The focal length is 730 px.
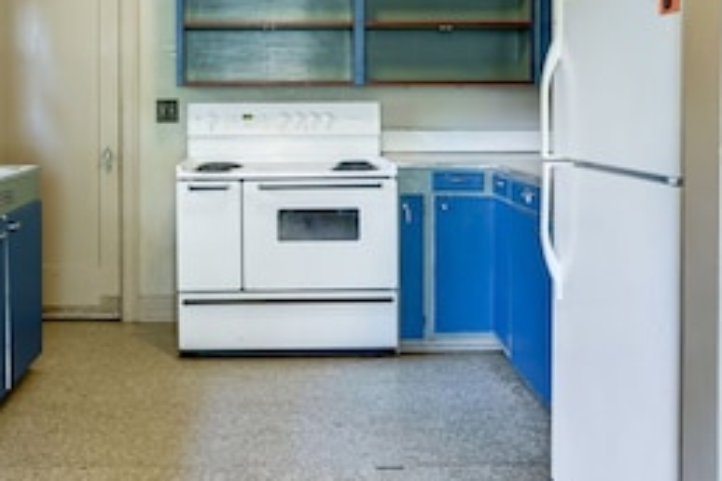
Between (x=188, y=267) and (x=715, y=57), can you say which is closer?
(x=715, y=57)

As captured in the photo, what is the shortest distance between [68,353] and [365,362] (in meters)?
1.42

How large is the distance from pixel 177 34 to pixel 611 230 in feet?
8.05

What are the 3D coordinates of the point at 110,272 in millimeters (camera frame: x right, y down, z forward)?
(-1407, 163, 4000)

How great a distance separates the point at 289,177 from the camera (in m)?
3.40

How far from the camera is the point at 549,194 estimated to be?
7.42 ft

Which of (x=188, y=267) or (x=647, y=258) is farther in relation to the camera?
(x=188, y=267)

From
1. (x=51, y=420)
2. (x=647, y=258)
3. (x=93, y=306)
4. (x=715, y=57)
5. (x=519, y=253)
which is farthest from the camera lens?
(x=93, y=306)

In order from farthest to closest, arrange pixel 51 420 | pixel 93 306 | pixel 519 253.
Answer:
pixel 93 306 → pixel 519 253 → pixel 51 420

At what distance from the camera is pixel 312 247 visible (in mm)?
3481

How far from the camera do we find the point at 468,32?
3.88m

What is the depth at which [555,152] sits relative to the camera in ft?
7.30

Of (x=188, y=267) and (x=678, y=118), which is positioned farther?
(x=188, y=267)

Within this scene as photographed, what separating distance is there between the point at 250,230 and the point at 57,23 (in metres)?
1.61

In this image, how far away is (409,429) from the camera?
114 inches

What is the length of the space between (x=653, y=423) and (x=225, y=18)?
108 inches

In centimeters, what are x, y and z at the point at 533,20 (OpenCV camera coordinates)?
(84, -112, 365)

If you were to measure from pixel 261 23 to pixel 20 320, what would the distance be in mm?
1813

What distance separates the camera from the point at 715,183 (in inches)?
55.3

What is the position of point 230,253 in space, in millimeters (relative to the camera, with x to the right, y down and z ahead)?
(-629, 41, 3447)

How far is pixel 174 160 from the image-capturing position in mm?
3871

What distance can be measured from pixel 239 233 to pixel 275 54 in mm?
1035

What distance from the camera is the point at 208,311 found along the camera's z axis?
3.49m
